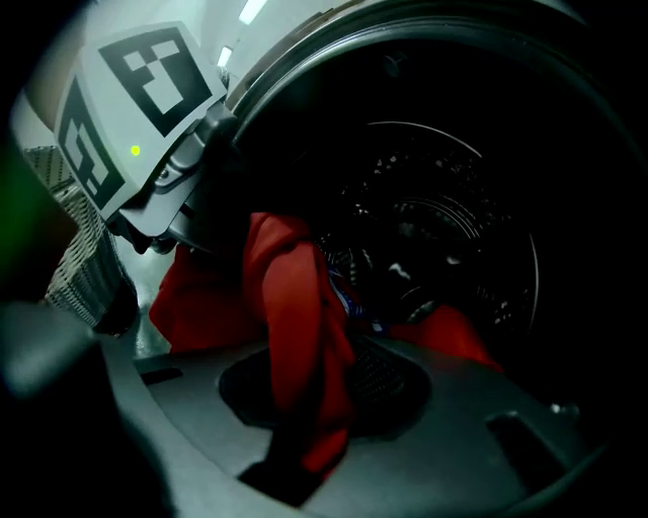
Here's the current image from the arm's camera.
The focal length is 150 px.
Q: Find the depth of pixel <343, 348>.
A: Approx. 8.8 cm.
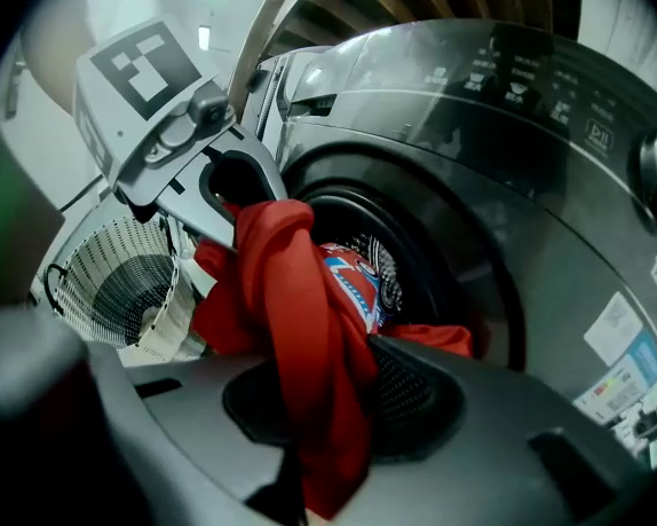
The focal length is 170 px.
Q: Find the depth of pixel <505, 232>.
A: Approx. 6.4 cm.
